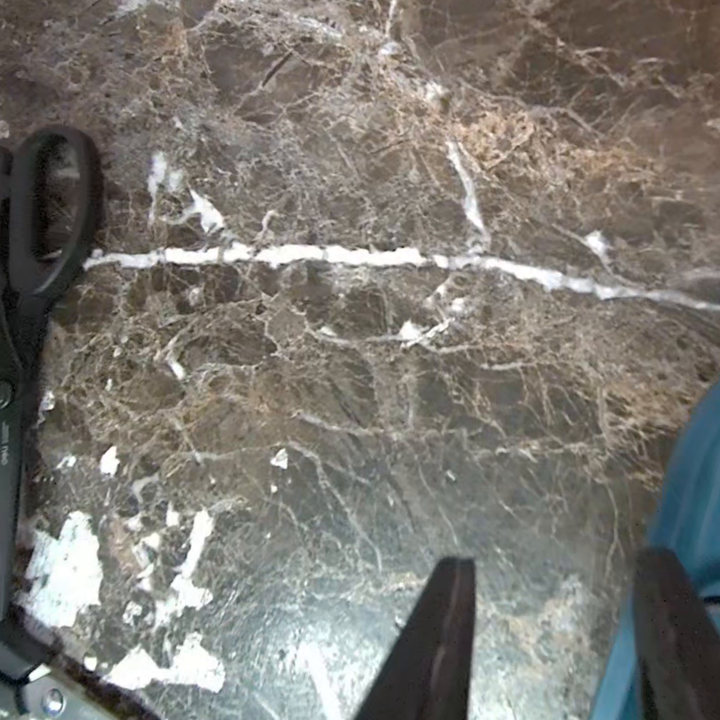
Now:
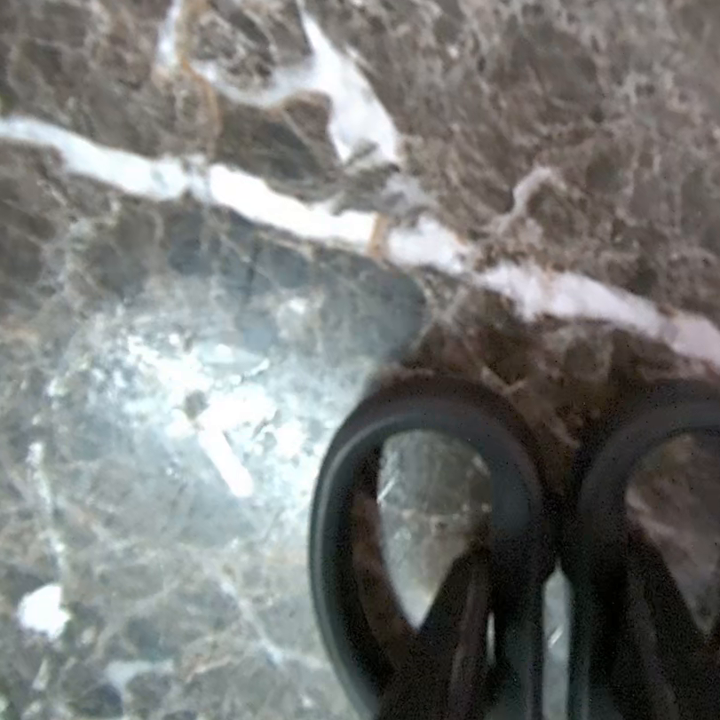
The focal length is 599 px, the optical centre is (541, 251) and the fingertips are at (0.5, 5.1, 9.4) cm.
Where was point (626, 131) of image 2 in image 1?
[294, 188]
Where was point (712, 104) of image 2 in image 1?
[320, 169]
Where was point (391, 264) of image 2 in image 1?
[225, 263]
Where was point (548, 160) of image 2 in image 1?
[271, 207]
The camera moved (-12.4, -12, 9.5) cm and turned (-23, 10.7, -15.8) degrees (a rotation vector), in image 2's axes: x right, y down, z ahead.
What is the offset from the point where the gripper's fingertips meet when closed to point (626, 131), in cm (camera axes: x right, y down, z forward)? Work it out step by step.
In image 1: (294, 188)
Lens distortion: small
With the camera's turn undone = (294, 188) rotated by (23, -10.7, 15.8) degrees = (166, -212)
Parallax in x = 166 - 626 = -460 px
Pixels from centre = 166 - 541 = -375 px
Depth = (focal length * move right - pixels from centre * move ahead) / parallax = (599 * (-12.4) - (-375) * 9.5) / (-460) = (-7427.6 - (-3562.5)) / (-460) = -3865.1 / (-460) = 8.4 cm
Right of the camera = (x - centre x) * depth / focal length = (626 - 541) * 8.4 / 599 = 1.2 cm
Down from the camera = (y - centre y) * depth / focal length = (131 - 251) * 8.4 / 599 = -1.7 cm
From the fingertips = (right, down, depth) - fingertips = (1.2, -1.7, 8.4) - (0.5, 5.1, 9.4) = (0.7, -6.8, -1.0) cm
Is that point where the fingertips would close? no
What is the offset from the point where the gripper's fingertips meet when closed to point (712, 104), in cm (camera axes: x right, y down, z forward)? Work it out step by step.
In image 1: (320, 169)
Lens distortion: small
With the camera's turn undone = (320, 169) rotated by (23, -10.7, 15.8) degrees = (205, -227)
Parallax in x = 205 - 712 = -507 px
Pixels from centre = 205 - 541 = -336 px
Depth = (focal length * move right - pixels from centre * move ahead) / parallax = (599 * (-12.4) - (-336) * 9.5) / (-507) = (-7427.6 - (-3192)) / (-507) = -4235.6 / (-507) = 8.4 cm
Right of the camera ≈ 2.4 cm
Down from the camera ≈ -1.9 cm
From the fingertips = (right, down, depth) - fingertips = (2.4, -1.9, 8.4) - (0.5, 5.1, 9.4) = (1.9, -7.0, -1.0) cm
Is that point where the fingertips would close? no
